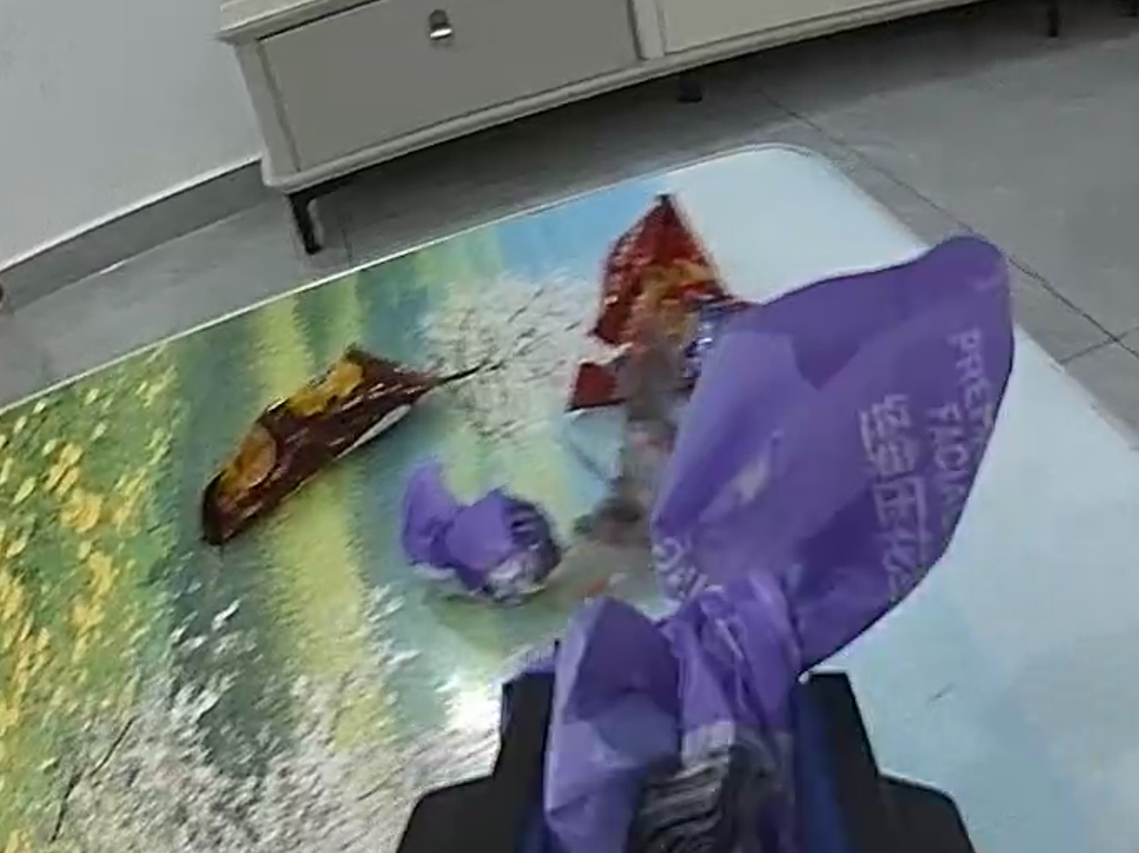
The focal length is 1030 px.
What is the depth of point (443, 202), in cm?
163.7
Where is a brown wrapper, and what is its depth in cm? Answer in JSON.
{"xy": [303, 446], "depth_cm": 38.3}
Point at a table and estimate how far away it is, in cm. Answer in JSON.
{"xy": [69, 680], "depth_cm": 32.9}
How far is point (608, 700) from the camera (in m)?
0.104
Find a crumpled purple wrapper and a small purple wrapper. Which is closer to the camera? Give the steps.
Crumpled purple wrapper: at (804, 479), depth ≈ 11.5 cm
Small purple wrapper: at (486, 546), depth ≈ 30.7 cm
Depths: 11.5 < 30.7
Closer: crumpled purple wrapper
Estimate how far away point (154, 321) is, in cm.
152.6
